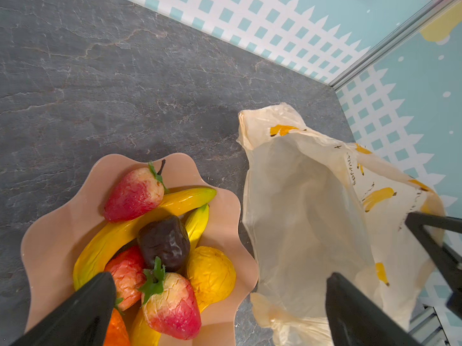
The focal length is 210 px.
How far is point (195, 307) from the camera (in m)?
0.222
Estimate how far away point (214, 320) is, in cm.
26.4
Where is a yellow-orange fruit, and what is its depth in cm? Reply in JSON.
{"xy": [211, 274], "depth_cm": 24.0}
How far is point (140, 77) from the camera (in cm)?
39.5
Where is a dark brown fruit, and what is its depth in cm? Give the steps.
Pixel: (164, 241)
Edge pixels: (142, 255), (188, 237)
Size in pixels = √((188 − 142)² + (255 − 237)²) = 49 px
Physical size ≈ 5.2 cm
Depth = focal length × physical size ÷ size in pixels = 210 × 5.2 ÷ 49 = 22.3 cm
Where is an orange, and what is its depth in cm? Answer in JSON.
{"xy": [114, 340], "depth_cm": 18.2}
